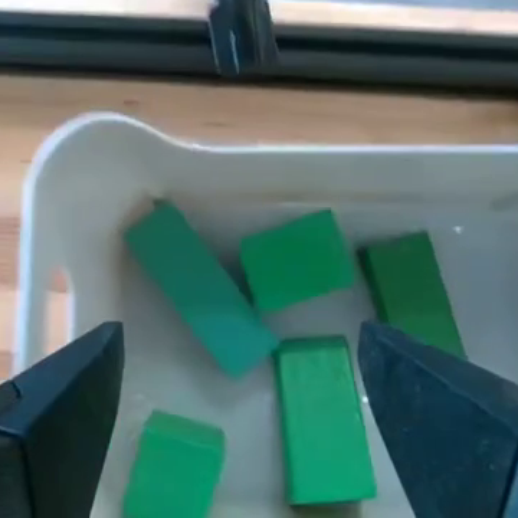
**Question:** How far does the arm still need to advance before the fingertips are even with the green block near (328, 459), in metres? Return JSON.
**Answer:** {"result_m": 0.040}

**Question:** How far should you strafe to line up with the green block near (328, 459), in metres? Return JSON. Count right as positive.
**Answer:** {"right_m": 0.037}

